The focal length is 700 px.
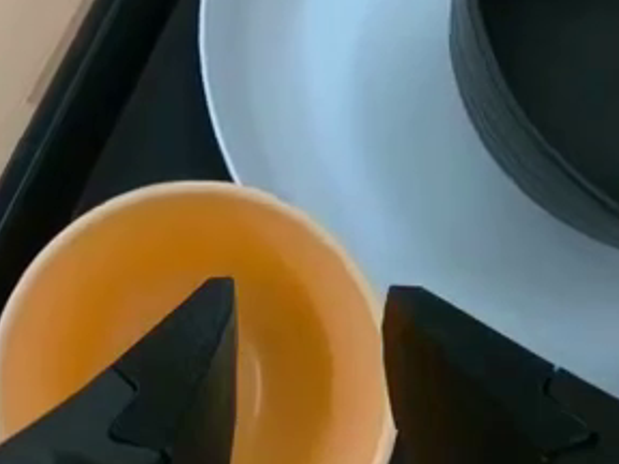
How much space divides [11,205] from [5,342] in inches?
3.80

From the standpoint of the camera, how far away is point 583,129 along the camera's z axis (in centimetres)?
27.1

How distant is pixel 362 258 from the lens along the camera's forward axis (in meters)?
0.243

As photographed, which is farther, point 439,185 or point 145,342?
point 439,185

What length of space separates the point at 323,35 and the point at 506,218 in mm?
95

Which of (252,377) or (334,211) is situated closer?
(252,377)

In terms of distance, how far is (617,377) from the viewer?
0.246 m

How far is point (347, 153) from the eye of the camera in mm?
252

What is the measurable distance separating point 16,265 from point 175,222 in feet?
0.301

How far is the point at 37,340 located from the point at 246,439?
59 millimetres

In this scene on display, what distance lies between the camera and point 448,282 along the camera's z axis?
248 millimetres

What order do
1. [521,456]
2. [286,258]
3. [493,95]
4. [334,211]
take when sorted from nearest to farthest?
[521,456] → [286,258] → [493,95] → [334,211]

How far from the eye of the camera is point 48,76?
0.809 ft

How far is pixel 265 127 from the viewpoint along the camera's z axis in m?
0.244

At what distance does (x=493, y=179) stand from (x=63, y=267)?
164 mm

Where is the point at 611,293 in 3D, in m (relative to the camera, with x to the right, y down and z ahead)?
(0.105, 0.021, 0.255)

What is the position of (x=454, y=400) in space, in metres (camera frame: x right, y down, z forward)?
(0.016, 0.019, 0.081)

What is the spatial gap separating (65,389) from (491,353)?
0.109 metres

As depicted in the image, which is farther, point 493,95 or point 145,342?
point 493,95

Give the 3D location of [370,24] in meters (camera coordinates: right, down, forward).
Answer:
(0.023, -0.079, 0.265)

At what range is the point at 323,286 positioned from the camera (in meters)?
0.165

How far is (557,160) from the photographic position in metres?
0.188

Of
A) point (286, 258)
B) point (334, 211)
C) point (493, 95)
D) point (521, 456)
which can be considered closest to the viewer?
point (521, 456)
